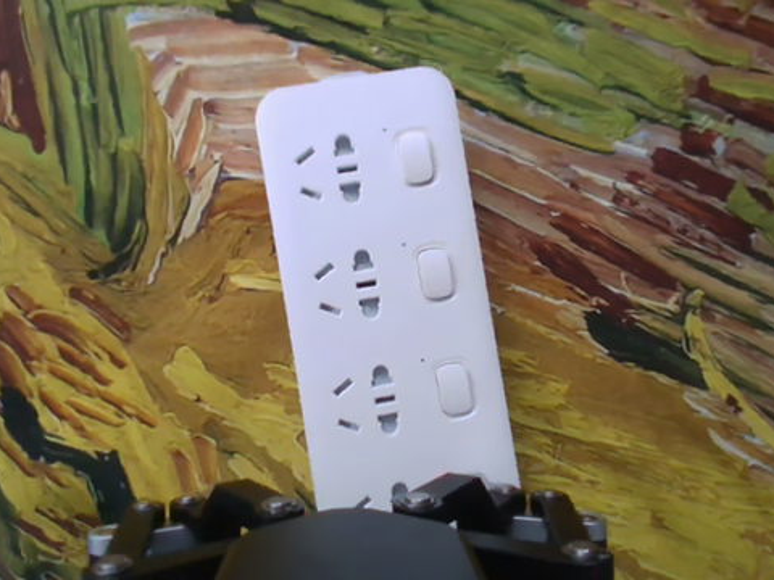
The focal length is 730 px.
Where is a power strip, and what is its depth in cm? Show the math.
Pixel: (362, 145)
Endpoints: (286, 305), (482, 272)
Span in the image = √((482 − 286)² + (305 − 272)²) = 199 px
Real span ≈ 7.0 cm
Distance = focal length × real span / span in the image = 730 × 7.0 / 199 = 25.7 cm
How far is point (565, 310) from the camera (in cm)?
29.0
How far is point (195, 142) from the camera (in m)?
0.281
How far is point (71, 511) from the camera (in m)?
0.275
